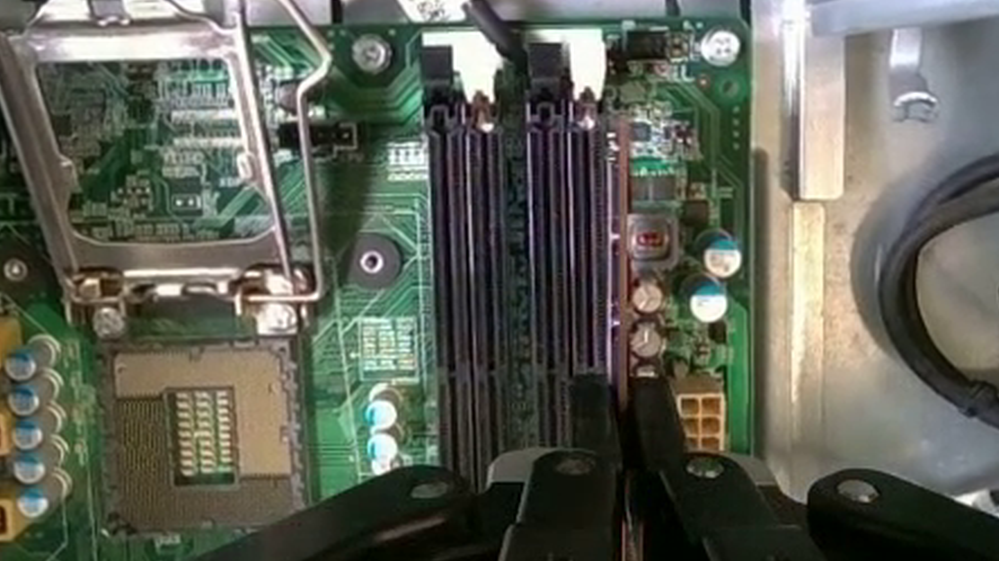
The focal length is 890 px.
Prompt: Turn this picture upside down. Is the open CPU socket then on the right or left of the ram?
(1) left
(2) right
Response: 2

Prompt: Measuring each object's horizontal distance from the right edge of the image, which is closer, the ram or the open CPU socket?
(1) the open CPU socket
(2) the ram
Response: 2

